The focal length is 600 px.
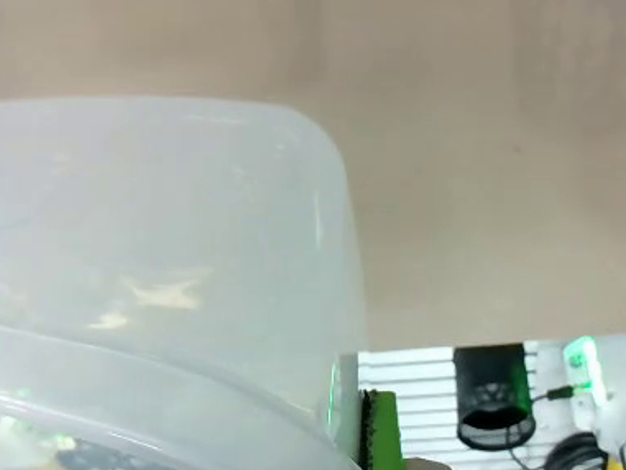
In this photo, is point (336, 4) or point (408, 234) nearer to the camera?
point (336, 4)

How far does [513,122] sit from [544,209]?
6.2 centimetres

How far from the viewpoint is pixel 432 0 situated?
0.275 meters

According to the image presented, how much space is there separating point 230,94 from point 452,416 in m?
0.512

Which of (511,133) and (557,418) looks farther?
(557,418)

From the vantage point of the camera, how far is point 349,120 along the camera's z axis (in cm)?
32.0

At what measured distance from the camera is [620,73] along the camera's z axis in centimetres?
28.0

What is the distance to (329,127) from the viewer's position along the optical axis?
0.323 meters

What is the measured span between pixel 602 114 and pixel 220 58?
206 millimetres

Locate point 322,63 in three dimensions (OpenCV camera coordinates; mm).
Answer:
(4, -89, 302)

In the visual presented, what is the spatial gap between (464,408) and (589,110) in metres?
0.363

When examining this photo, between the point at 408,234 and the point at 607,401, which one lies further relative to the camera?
the point at 607,401

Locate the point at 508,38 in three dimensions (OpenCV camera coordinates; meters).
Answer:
(0.096, -0.101, 0.280)

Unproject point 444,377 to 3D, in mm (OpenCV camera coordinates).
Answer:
(147, 159, 647)

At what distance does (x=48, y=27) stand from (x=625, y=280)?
38.9 centimetres

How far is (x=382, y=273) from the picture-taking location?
38.2cm

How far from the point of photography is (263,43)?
0.981ft

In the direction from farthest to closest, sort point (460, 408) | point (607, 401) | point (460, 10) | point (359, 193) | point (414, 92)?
point (460, 408) → point (607, 401) → point (359, 193) → point (414, 92) → point (460, 10)

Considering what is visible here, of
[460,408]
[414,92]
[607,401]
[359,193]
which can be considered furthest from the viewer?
[460,408]

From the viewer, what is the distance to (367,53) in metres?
0.296

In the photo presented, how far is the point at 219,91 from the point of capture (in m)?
0.312

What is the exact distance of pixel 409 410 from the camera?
2.245 ft

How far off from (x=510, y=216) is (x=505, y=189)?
0.063ft
